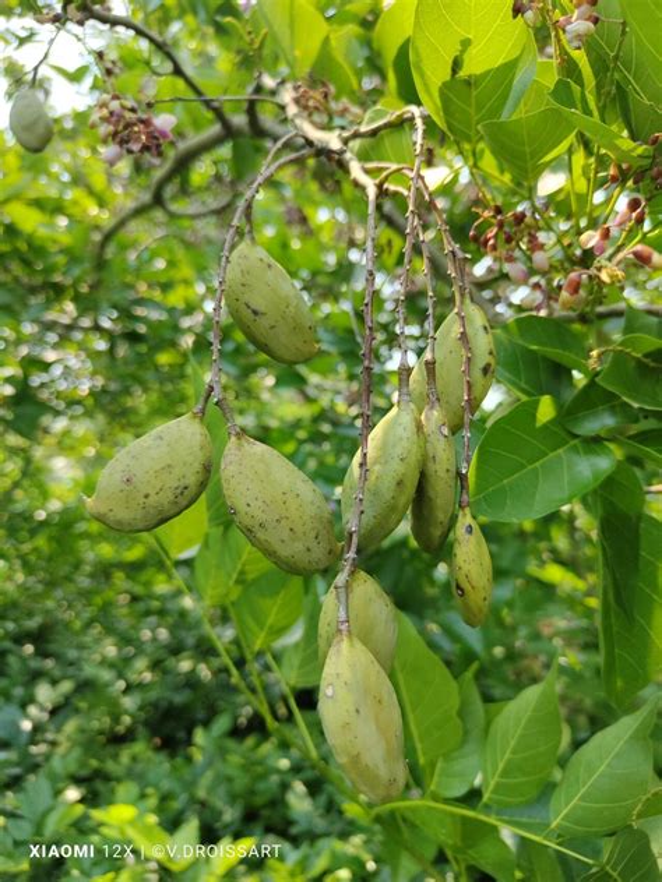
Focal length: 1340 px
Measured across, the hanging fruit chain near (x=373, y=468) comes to 10.0 cm.
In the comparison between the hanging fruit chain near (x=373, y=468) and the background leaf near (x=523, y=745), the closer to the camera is the hanging fruit chain.
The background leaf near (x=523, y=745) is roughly 2.6 cm across.
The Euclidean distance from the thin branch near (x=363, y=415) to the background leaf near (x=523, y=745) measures 19.4 cm.
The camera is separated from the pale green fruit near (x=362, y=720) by 33.7 cm.
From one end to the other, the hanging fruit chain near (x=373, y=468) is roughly 19.4 cm.
